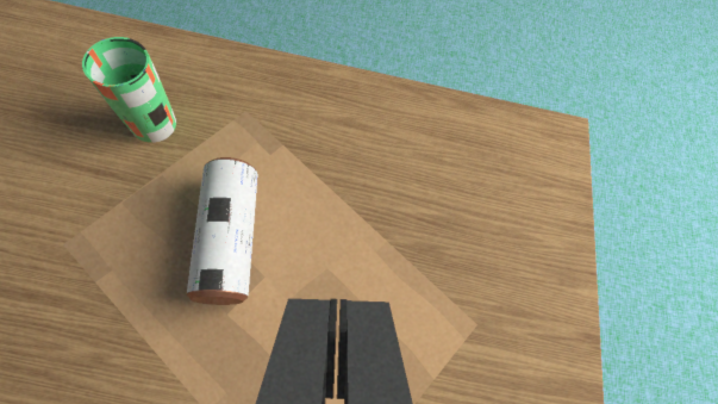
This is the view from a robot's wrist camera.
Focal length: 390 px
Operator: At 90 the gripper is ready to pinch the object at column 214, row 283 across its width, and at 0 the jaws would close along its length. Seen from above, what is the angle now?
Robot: 88°
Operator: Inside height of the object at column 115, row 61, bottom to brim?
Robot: 8.9 centimetres
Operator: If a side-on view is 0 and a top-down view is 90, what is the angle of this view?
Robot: 65°
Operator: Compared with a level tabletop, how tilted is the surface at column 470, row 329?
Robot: 1°
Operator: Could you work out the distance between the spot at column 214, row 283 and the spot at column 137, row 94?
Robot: 18.8 centimetres
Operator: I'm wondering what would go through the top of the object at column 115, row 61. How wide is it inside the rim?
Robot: 5.2 centimetres
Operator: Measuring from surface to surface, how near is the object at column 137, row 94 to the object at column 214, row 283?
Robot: 7.3 centimetres
